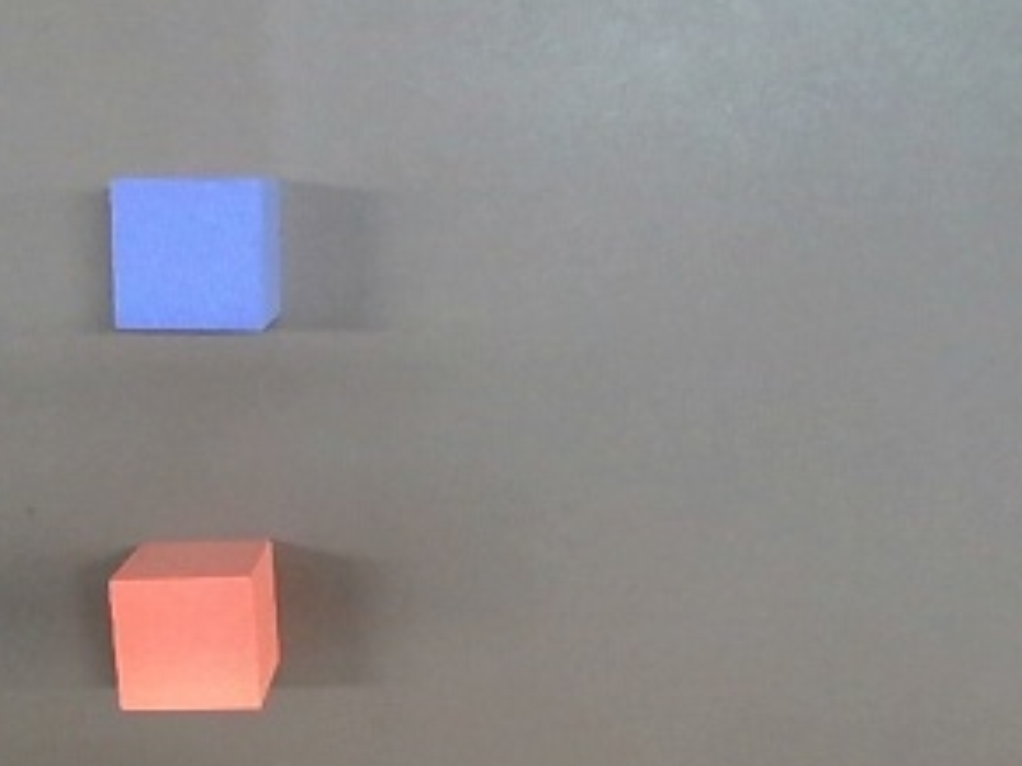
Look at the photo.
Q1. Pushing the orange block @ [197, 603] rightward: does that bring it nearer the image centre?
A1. yes

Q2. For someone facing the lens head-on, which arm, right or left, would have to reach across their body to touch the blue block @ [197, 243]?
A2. left

